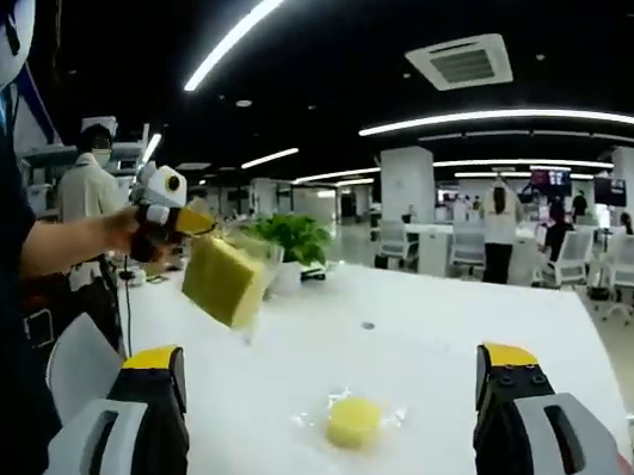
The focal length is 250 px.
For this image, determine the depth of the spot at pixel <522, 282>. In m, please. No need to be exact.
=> 2.19 meters
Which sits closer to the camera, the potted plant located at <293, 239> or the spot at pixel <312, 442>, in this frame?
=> The spot at pixel <312, 442>
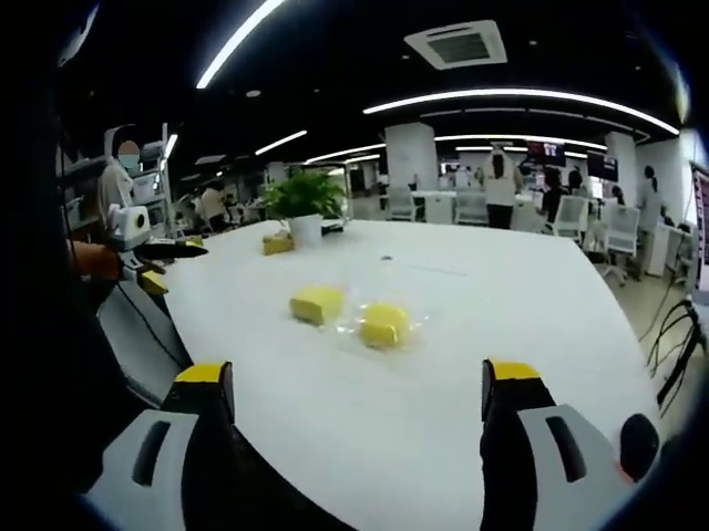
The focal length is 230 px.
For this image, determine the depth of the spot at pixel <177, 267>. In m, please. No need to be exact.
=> 0.94 meters
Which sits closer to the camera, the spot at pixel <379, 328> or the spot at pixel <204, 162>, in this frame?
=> The spot at pixel <379, 328>
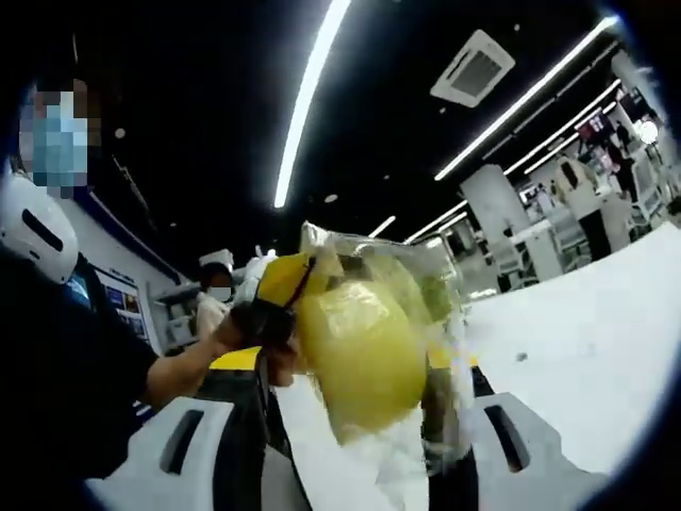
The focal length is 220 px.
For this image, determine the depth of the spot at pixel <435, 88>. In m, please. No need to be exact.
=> 1.65 meters
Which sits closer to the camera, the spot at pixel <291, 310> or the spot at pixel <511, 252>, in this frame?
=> The spot at pixel <291, 310>
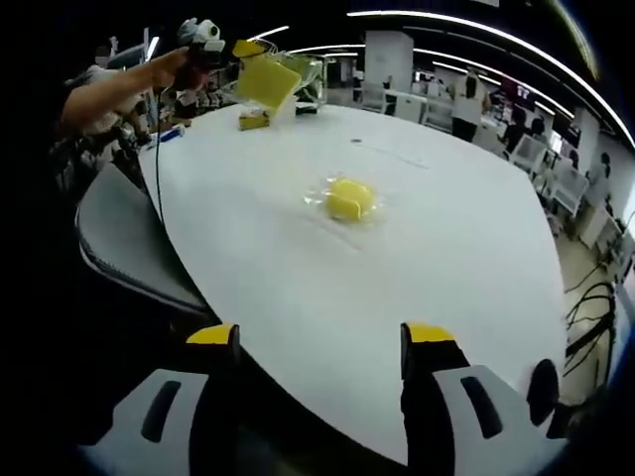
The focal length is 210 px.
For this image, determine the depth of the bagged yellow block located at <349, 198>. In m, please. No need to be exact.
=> 0.32 meters
